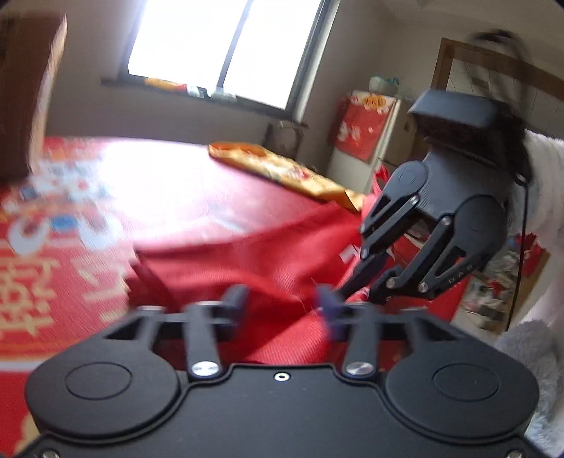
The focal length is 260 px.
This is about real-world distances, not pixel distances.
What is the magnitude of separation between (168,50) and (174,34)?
4.50 inches

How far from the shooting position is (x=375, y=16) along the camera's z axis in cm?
184.2

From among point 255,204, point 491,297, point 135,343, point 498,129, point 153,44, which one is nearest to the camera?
point 135,343

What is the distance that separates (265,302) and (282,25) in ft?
7.15

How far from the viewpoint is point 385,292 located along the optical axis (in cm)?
19.0

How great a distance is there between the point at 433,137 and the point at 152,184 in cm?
38.1

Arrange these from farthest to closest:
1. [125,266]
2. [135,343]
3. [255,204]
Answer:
[255,204]
[125,266]
[135,343]

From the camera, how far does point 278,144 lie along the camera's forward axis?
1933mm

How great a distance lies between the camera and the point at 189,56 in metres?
1.33

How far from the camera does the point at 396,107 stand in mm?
1742

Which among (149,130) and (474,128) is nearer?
(474,128)

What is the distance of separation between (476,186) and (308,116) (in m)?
2.09

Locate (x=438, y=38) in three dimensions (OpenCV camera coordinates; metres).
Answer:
(1.546, -1.887, 1.732)

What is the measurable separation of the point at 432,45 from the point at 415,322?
2893 mm

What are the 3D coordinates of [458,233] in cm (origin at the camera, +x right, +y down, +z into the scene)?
(12.5, 0.3, 15.6)

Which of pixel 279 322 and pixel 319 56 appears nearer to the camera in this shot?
pixel 279 322

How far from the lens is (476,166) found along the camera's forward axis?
0.16 metres

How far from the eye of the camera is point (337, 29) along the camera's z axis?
1.75 meters

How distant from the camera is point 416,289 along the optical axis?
0.17m

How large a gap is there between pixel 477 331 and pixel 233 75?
263.2 cm

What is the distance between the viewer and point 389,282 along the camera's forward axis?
188 mm

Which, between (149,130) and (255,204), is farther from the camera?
(149,130)

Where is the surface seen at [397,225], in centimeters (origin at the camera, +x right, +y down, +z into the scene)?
(9.7, -0.3, 20.6)
